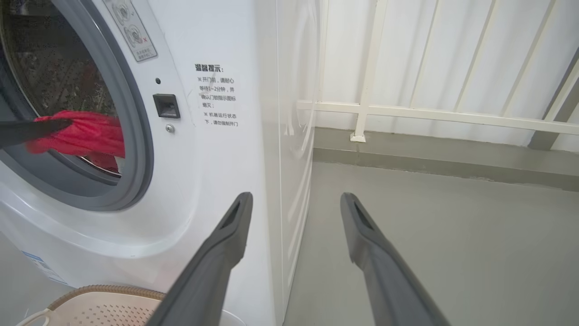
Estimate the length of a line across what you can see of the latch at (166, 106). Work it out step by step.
Physical size: about 2.2 cm
Edge pixels: (164, 94), (169, 117)
Size in pixels = sqrt((169 - 164)^2 + (117 - 94)^2) = 24 px
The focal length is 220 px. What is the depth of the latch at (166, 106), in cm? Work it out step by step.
Distance from the camera = focal length * physical size / size in pixels = 220 * 2.2 / 24 = 20.2 cm
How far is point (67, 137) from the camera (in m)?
0.30
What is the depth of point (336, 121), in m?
1.21
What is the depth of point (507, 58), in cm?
89.5
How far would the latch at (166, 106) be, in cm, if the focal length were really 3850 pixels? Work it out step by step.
Distance from the camera = focal length * physical size / size in pixels = 3850 * 2.2 / 24 = 352.9 cm
